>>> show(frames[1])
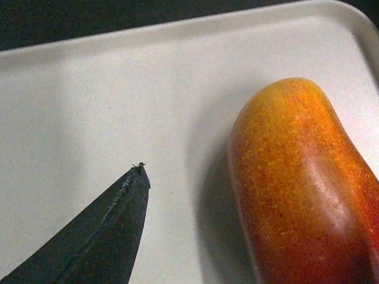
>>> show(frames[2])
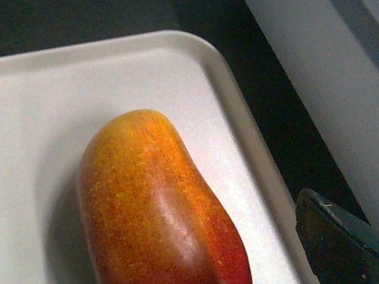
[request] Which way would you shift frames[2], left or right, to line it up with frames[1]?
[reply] Right.
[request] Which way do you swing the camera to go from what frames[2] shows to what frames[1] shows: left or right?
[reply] Left.
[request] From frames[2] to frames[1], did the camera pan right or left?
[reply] Left.
